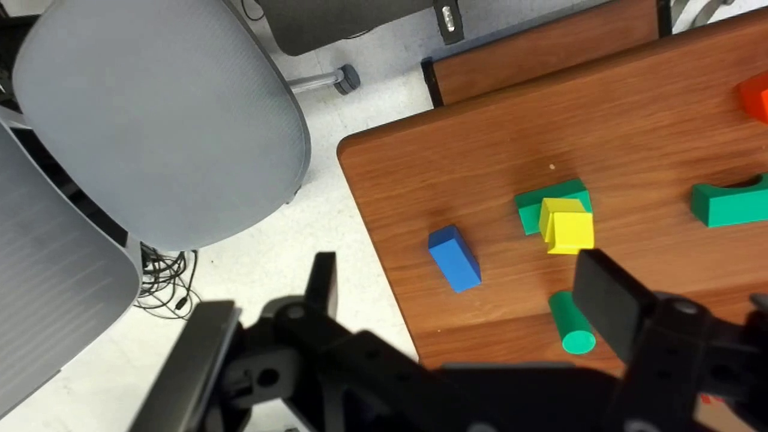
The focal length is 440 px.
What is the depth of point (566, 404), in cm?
8.4
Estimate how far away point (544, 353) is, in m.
0.52
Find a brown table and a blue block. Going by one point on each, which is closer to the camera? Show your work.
Brown table: at (654, 114), depth ≈ 37.1 cm
Blue block: at (455, 261), depth ≈ 43.4 cm
Comparison: 37.1 < 43.4
Closer to the camera: brown table
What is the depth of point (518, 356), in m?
0.53
